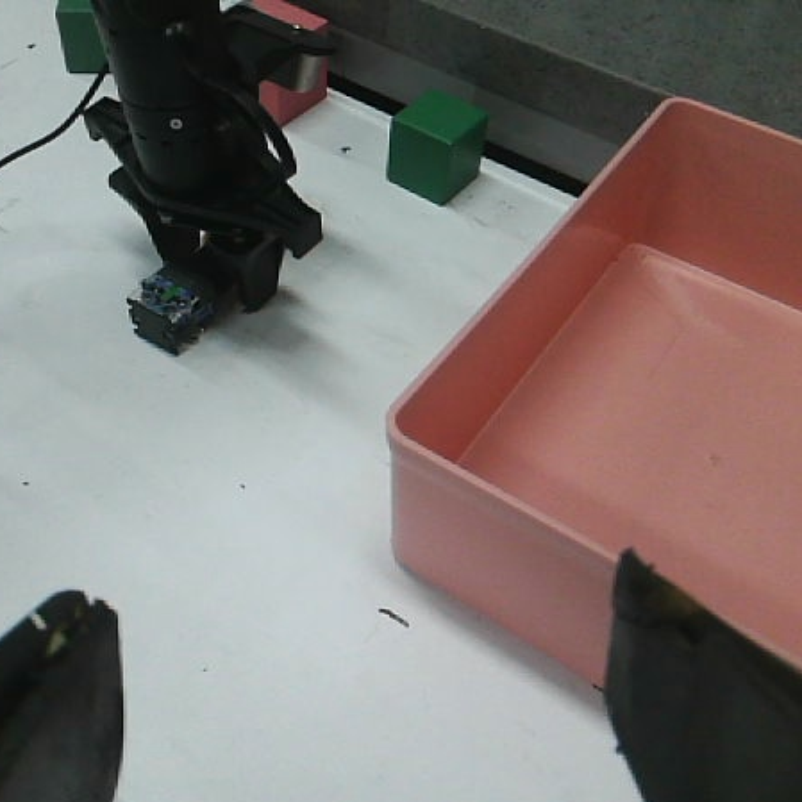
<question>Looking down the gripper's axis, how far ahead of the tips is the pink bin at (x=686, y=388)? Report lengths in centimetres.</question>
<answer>~38 centimetres.</answer>
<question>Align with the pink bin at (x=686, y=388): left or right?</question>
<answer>Right.</answer>
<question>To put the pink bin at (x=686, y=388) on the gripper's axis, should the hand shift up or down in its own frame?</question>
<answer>Down.</answer>
